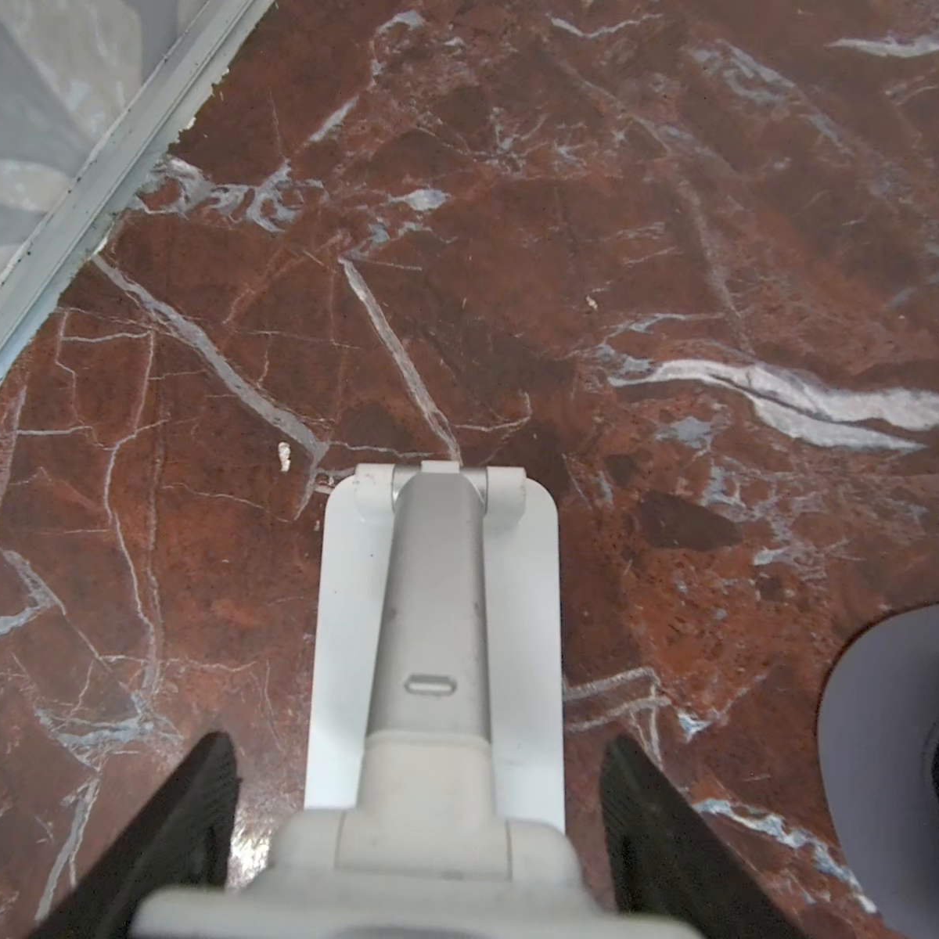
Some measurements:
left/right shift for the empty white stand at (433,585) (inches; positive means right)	0.1
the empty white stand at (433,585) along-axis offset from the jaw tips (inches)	1.1
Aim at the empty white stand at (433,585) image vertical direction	up
